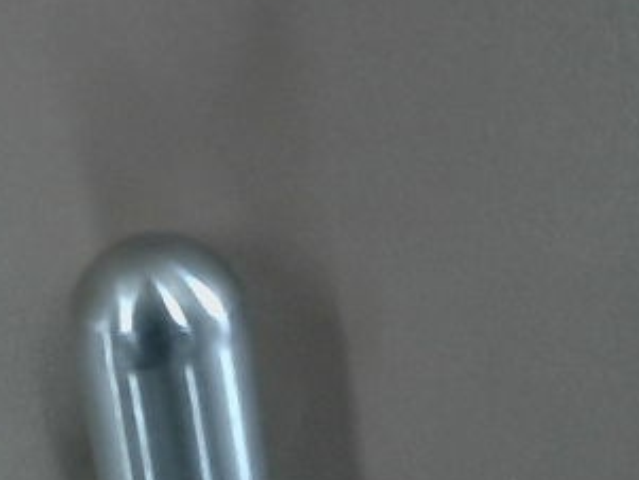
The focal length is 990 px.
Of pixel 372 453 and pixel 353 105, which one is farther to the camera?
pixel 372 453

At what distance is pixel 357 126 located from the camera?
0.141 metres

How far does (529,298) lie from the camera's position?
0.155 metres

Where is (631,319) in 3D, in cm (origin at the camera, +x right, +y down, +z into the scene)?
(4.7, 1.2, 15.9)

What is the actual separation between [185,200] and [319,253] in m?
0.022

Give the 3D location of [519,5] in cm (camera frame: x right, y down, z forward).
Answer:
(2.7, -3.2, 13.8)

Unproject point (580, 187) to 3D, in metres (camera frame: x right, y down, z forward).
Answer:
(0.037, -0.008, 0.149)

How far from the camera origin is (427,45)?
0.138 m

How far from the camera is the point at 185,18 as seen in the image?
0.132 metres

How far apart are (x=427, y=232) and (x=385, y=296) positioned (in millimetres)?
12

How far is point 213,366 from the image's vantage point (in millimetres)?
142

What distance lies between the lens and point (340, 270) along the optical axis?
149mm

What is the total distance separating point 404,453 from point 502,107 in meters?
0.058

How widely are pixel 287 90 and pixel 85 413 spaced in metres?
0.059

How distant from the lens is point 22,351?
147 mm

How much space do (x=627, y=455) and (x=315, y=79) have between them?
81 millimetres

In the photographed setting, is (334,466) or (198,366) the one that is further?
(334,466)

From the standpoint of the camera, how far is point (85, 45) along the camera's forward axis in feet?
0.431

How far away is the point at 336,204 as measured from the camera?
0.477ft

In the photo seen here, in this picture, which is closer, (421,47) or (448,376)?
(421,47)

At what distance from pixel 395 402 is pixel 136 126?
2.36 inches
